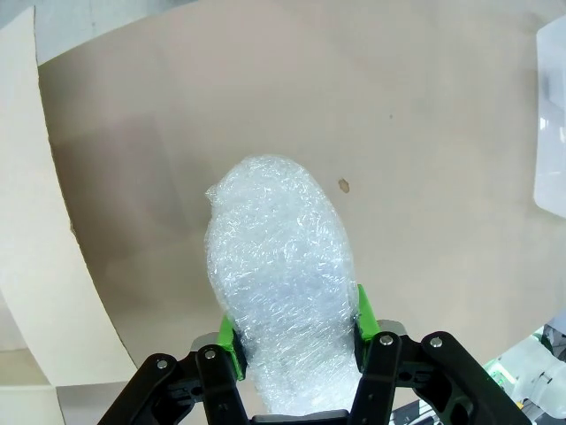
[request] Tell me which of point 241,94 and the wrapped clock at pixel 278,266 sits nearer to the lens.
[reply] The wrapped clock at pixel 278,266
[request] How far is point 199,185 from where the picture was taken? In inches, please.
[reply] 12.7 in
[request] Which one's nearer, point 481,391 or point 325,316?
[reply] Point 481,391
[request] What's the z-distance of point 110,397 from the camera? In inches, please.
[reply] 13.9 in
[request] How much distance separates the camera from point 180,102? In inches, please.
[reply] 12.0 in
